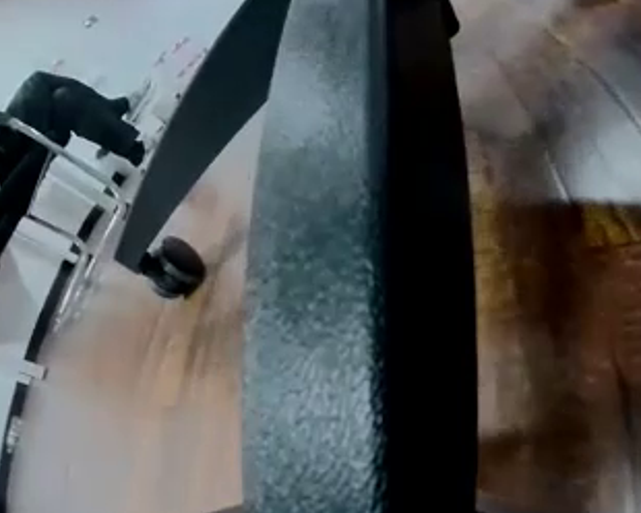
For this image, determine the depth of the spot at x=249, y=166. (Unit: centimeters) 45.8
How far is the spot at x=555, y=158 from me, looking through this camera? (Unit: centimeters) 16.6
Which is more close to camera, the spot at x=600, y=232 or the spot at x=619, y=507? spot at x=619, y=507
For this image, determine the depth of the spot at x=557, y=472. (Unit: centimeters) 8.0
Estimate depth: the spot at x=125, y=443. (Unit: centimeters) 29.7
